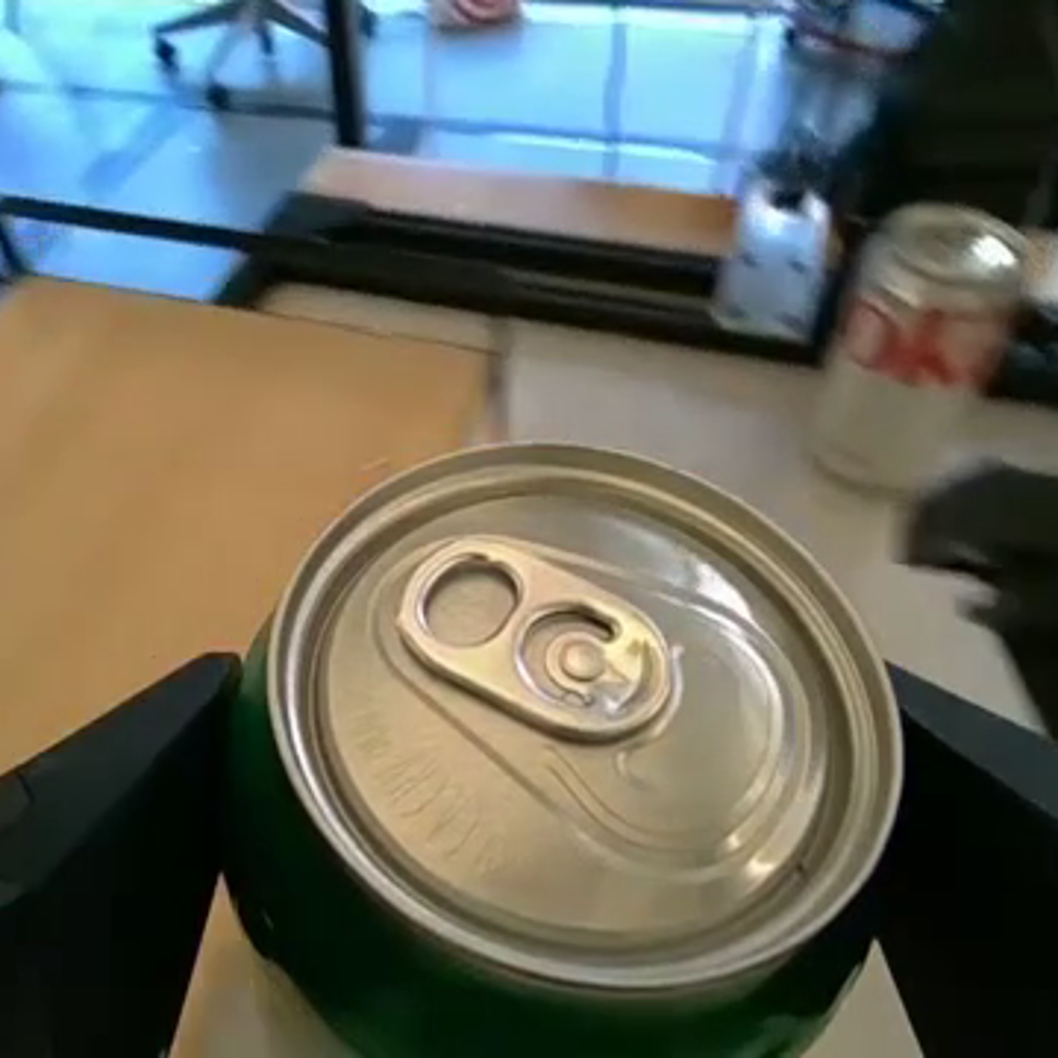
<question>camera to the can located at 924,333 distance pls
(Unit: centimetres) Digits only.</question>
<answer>39.8</answer>
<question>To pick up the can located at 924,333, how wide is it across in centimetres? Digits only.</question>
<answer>6.6</answer>
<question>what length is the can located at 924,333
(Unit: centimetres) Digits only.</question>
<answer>12.9</answer>
